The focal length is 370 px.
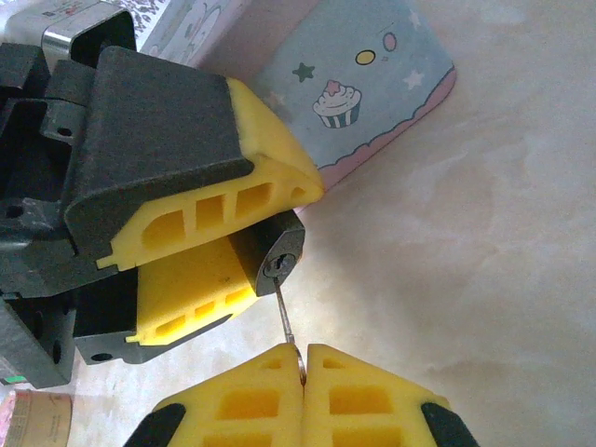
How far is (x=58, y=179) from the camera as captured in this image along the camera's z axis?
0.270 ft

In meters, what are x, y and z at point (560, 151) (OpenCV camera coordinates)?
(0.070, -0.020, 0.097)

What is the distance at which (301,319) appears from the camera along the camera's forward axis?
5.69 inches

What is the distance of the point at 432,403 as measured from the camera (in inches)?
2.51

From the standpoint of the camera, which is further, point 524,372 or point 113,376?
point 113,376

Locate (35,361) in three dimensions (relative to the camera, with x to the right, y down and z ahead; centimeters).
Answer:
(-6.8, 3.5, 9.4)

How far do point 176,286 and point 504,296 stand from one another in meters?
0.091

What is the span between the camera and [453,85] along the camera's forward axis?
0.131 meters

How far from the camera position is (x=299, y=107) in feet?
0.397

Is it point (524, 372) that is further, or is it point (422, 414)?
point (524, 372)

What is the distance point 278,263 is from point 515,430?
7.2 cm

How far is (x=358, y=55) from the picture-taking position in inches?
4.40

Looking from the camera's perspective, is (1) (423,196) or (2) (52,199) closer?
(2) (52,199)

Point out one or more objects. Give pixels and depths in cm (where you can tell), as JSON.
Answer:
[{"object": "padlock", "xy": [277, 261], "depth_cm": 11.1}, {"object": "beige marbled tabletop", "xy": [484, 279], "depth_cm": 9.9}, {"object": "key", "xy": [285, 317]}, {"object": "pale blue tin", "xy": [372, 84], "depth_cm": 12.0}]

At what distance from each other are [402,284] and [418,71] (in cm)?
7.1

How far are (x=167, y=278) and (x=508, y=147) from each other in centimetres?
10.9

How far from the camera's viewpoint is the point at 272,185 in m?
0.095

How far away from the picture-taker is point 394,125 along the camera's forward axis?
0.444ft
